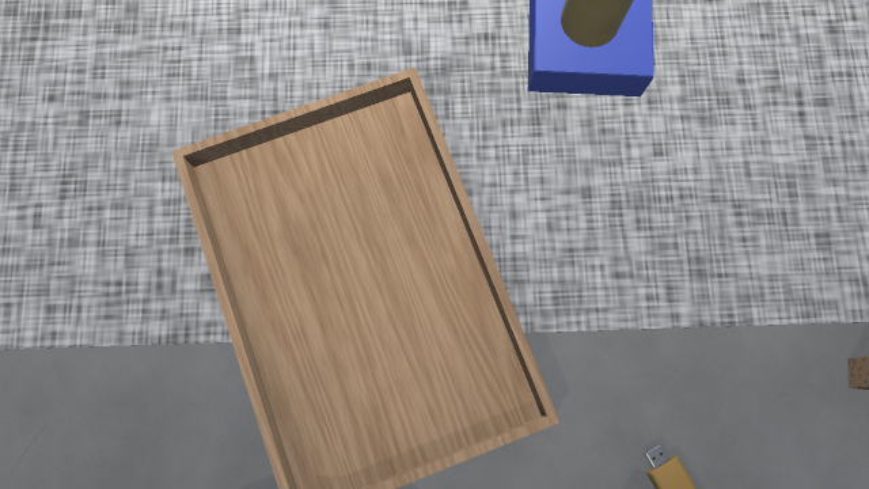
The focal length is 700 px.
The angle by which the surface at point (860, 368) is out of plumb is 0 degrees.
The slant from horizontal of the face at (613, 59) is 0 degrees.
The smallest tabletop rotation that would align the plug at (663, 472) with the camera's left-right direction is 61 degrees.
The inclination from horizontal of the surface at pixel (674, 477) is 0 degrees.
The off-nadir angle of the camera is 13 degrees.
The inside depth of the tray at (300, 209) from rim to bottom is 15 mm.
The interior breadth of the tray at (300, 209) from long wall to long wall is 104 mm.
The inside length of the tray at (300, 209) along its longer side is 156 mm.
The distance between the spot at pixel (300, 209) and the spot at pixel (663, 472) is 189 mm.
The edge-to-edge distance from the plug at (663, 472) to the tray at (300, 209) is 40 mm.
